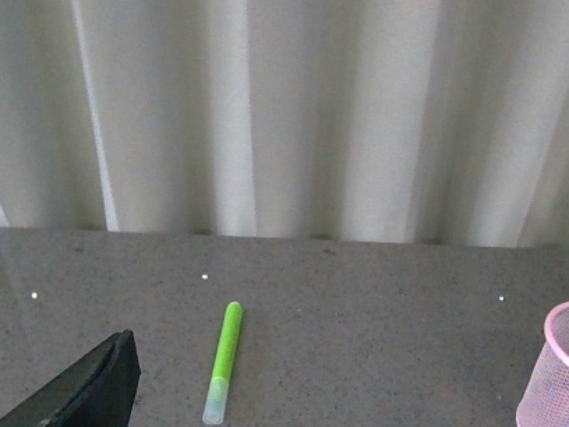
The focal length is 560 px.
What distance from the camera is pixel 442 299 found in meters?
0.564

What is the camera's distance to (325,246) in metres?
0.647

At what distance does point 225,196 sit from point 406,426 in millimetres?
335

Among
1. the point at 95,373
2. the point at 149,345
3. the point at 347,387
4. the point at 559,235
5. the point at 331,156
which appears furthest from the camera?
the point at 559,235

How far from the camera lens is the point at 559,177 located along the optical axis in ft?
2.097

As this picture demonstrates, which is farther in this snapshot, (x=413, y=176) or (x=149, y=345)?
(x=413, y=176)

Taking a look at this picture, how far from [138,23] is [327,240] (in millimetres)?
307

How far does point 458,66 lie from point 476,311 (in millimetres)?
258

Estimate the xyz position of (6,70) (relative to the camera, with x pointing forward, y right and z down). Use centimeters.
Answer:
(57.9, -28.1, -14.4)

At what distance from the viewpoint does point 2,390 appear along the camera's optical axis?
449mm

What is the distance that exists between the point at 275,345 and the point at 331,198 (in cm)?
23.0

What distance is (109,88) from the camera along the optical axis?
57.0cm

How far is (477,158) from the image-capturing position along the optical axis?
0.639 metres

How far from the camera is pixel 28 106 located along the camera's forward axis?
61.1cm

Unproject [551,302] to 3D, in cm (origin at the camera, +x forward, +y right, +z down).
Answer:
(56.3, 27.8, 9.2)

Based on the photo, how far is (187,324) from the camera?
20.51 inches

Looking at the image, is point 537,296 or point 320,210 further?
point 320,210

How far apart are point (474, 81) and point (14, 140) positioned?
505 mm

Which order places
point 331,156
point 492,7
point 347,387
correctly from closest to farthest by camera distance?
1. point 347,387
2. point 492,7
3. point 331,156

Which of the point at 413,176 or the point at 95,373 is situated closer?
the point at 95,373

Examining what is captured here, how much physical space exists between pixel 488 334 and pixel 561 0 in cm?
31.6

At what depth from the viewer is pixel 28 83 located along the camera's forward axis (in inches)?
23.62

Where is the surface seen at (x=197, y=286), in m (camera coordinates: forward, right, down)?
(0.573, -0.089, 0.075)
